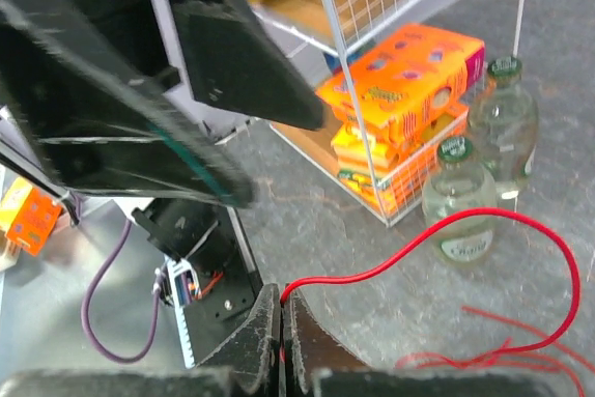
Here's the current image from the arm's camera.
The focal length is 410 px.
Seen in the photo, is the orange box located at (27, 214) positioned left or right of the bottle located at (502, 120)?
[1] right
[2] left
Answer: 2
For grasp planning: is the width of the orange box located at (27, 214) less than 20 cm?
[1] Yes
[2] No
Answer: 1
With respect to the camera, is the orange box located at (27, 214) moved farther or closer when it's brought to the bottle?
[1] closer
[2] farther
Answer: 1
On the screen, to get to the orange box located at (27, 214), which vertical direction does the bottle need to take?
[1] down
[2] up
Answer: 1
